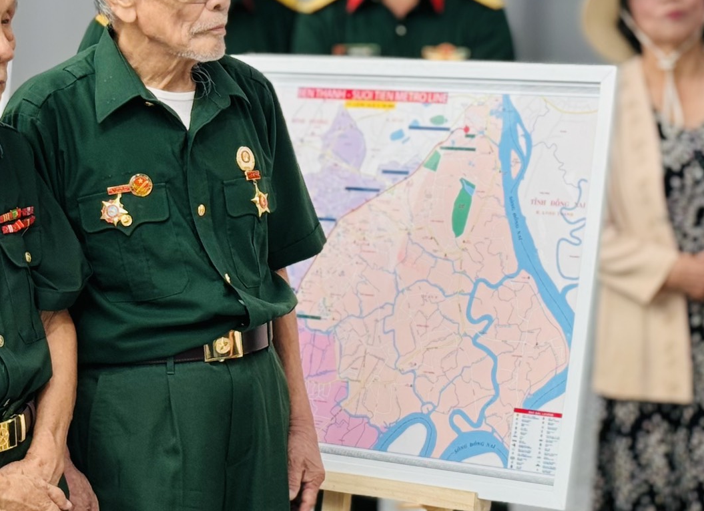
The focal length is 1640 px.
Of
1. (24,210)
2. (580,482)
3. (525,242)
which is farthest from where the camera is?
(580,482)

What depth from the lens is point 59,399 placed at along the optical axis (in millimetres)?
2250

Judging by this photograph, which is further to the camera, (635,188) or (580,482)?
(580,482)

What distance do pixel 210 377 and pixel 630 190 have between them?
50.0 inches

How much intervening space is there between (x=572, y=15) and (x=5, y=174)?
1102 centimetres

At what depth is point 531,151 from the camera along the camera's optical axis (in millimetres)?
2800

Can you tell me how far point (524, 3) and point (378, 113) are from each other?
10137 millimetres

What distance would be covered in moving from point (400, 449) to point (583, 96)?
2.23 feet

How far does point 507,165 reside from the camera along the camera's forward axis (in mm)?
2816

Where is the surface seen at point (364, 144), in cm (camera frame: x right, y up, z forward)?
(2, 20, 295)

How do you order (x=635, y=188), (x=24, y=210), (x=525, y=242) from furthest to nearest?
(x=635, y=188), (x=525, y=242), (x=24, y=210)

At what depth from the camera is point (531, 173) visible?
2796mm

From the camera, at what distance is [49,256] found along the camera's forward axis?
88.6 inches

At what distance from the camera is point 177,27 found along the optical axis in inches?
90.9

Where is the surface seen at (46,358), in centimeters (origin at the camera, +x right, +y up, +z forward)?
(-40, -13, 221)

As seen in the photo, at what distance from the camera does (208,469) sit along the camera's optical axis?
7.70 ft

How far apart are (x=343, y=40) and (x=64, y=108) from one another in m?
1.35

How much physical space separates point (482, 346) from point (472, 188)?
28 centimetres

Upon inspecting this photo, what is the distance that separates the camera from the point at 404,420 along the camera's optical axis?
283 cm

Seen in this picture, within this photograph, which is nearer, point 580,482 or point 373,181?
point 373,181

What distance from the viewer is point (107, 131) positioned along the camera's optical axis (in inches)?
92.2

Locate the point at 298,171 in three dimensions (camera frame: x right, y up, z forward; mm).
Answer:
(-83, 132, 2565)
